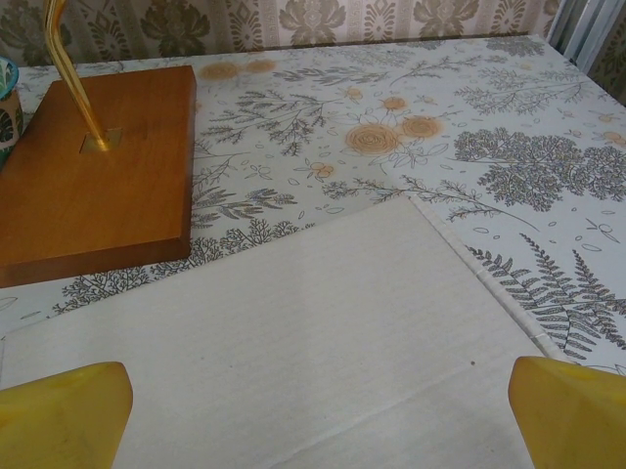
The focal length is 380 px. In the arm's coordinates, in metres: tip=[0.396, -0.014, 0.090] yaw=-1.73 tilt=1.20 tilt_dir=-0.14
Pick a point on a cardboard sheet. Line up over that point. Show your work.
Cardboard sheet: at (323, 347)
Where the gripper would land: (324, 435)
Offset right in the image ≈ 0.000 m
Offset up in the image ≈ 0.030 m
Image right, in the arm's axes = (cos(yaw), sin(yaw)) = (cos(-1.73), sin(-1.73)) = (-0.159, -0.987)
Image up, in the arm's axes = (-sin(yaw), cos(yaw)) = (0.987, -0.159)
Move = offset right × image right + offset up × image up = 0.000 × (-0.159, -0.987) + 0.030 × (0.987, -0.159) = (0.030, -0.005) m
Target = tip + move = (0.396, -0.014) + (0.030, -0.005) = (0.426, -0.019) m
Length of the move = √(0.030² + (-0.005)²) = 0.030 m
Lined up already (within 0.02 m)? 0.030 ≥ 0.02, so no
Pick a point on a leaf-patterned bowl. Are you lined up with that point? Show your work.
Leaf-patterned bowl: at (12, 116)
Where the gripper would land: (324, 435)
Offset right in the image ≈ -0.207 m
Offset up in the image ≈ 0.198 m
Image right, in the arm's axes = (cos(yaw), sin(yaw)) = (cos(-1.73), sin(-1.73)) = (-0.159, -0.987)
Image up, in the arm's axes = (-sin(yaw), cos(yaw)) = (0.987, -0.159)
Move = offset right × image right + offset up × image up = -0.207 × (-0.159, -0.987) + 0.198 × (0.987, -0.159) = (0.228, 0.173) m
Target = tip + move = (0.396, -0.014) + (0.228, 0.173) = (0.624, 0.159) m
Length of the move = √(0.228² + 0.173²) = 0.286 m
Lined up (within 0.02 m)? 0.286 ≥ 0.02, so no
